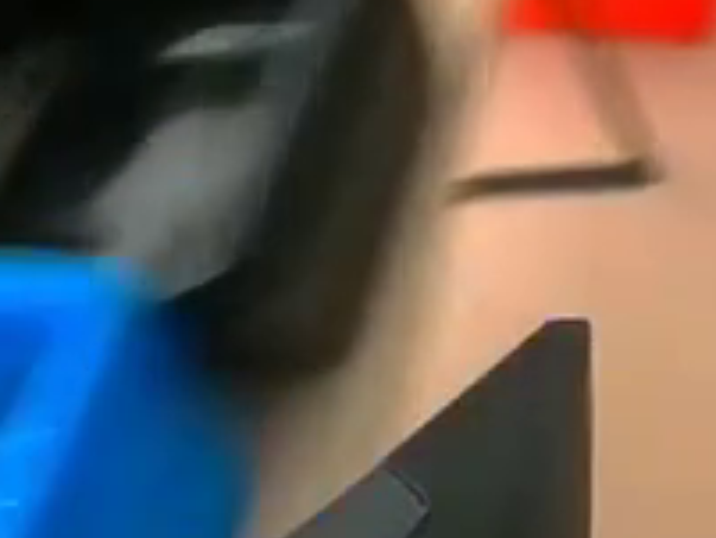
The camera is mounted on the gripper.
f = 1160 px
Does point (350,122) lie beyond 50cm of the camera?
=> Nope
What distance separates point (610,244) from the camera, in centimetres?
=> 41.9cm
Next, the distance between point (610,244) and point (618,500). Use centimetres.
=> 9.7cm
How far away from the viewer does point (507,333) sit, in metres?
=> 0.424m
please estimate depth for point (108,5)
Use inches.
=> 15.0in
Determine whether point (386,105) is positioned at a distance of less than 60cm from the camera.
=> Yep
